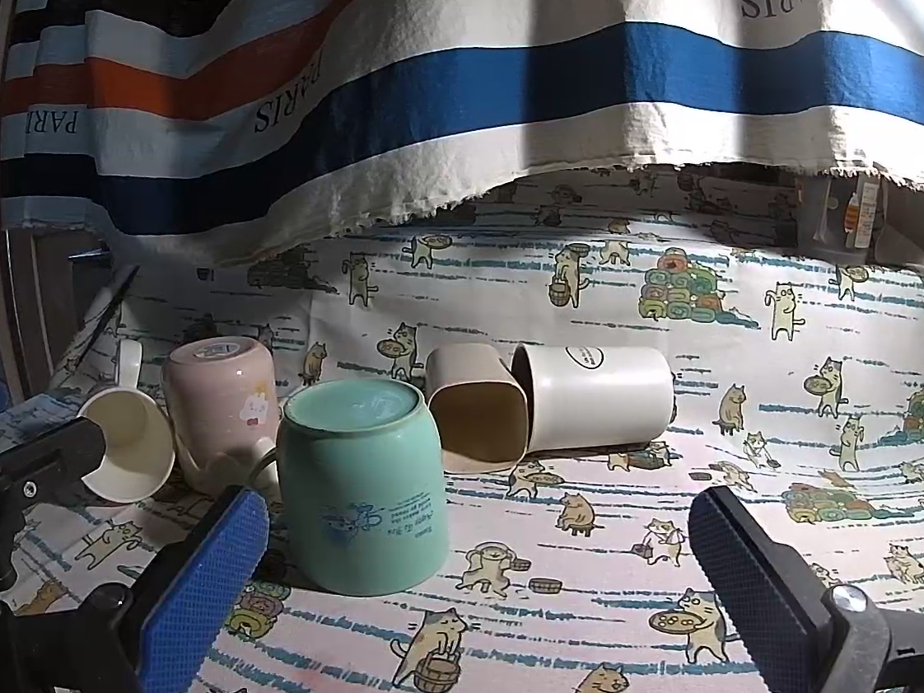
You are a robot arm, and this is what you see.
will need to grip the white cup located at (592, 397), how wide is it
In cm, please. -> 7.3
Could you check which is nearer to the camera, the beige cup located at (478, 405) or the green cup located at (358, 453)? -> green cup
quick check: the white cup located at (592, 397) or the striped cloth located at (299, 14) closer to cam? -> white cup
